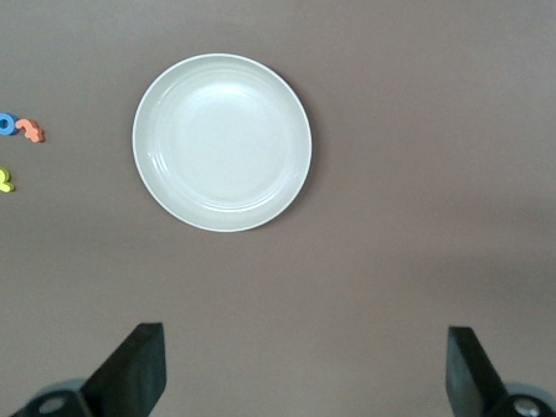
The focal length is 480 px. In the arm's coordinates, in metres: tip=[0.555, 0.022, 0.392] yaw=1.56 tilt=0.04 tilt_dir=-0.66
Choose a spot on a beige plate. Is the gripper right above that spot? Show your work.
Beige plate: at (222, 142)
Spot straight below the gripper: (338, 162)
Gap right in the picture ~ -0.132 m
Gap up in the picture ~ 0.026 m
Picture right, in the arm's axes = (cos(yaw), sin(yaw)) = (cos(1.56), sin(1.56)) = (0.011, 1.000)
Picture up, in the arm's axes = (-sin(yaw), cos(yaw)) = (-1.000, 0.011)
Move = gap right * picture right + gap up * picture up = -0.132 * (0.011, 1.000) + 0.026 * (-1.000, 0.011) = (-0.027, -0.132) m
Goal = tip + move = (0.555, 0.022) + (-0.027, -0.132) = (0.528, -0.110) m
Length of the move = sqrt((-0.027)**2 + (-0.132)**2) = 0.135 m
Lined up (within 0.02 m)? 0.135 >= 0.02, so no
